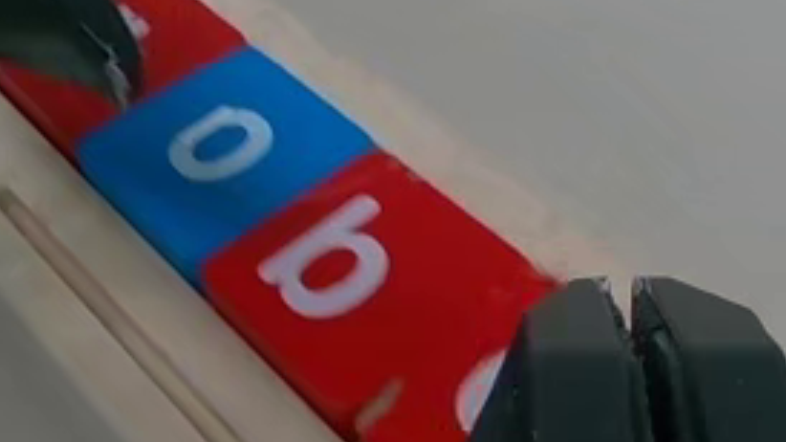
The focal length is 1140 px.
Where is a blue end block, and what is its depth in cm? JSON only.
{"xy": [239, 136], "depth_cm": 15.8}
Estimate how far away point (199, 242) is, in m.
0.145
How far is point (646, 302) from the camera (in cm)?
9.1
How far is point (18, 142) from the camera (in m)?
0.165
